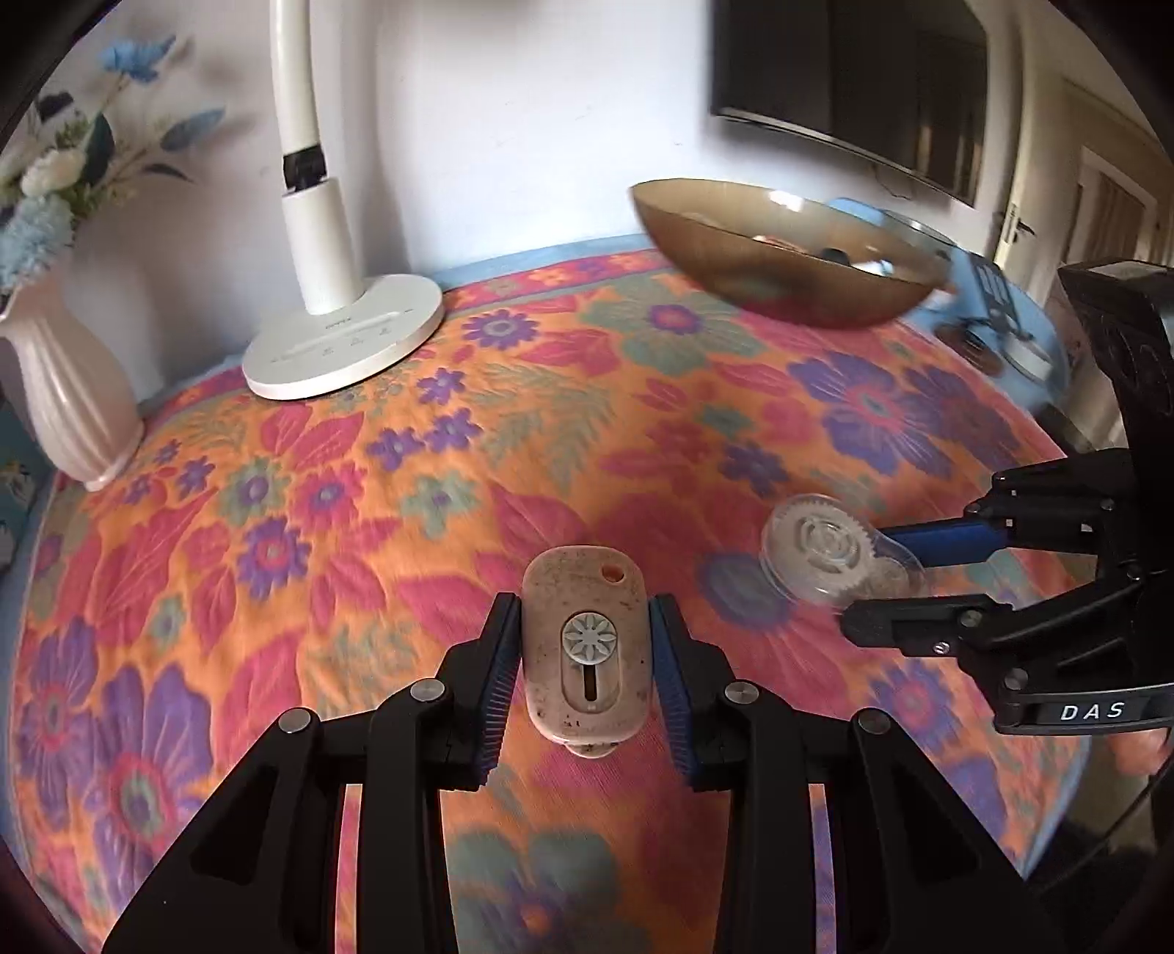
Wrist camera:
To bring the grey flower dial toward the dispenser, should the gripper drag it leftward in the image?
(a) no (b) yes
a
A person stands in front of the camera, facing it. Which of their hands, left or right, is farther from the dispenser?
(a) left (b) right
b
